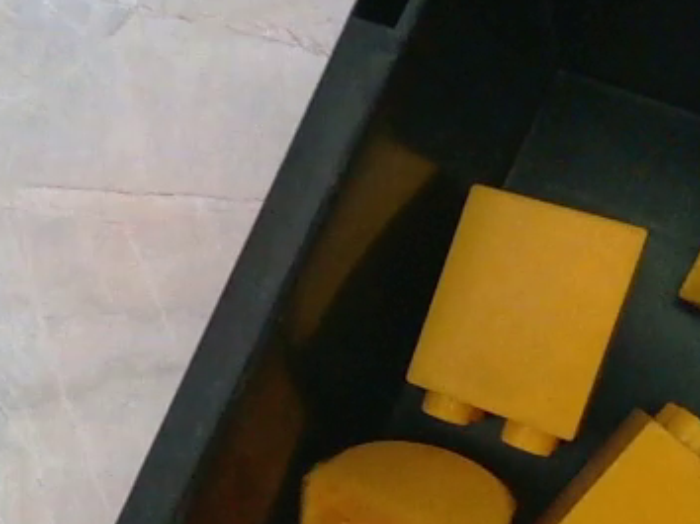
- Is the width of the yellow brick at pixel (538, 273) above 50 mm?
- No.
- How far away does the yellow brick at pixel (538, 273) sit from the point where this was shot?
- 136 mm.
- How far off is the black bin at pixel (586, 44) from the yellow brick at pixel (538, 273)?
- 49 mm.
